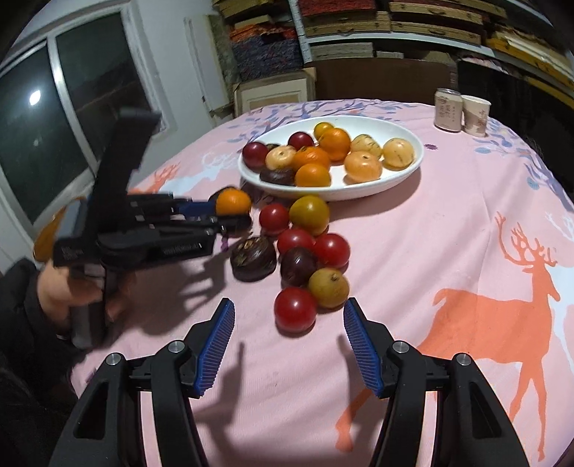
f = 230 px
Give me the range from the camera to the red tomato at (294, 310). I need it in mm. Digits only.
138
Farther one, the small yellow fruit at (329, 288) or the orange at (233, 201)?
orange
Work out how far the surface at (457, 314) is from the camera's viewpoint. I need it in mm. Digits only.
122
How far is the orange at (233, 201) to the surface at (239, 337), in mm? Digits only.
128
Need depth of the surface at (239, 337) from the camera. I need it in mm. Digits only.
152
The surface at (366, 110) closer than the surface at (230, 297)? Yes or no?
No
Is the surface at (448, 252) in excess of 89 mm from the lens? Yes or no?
Yes
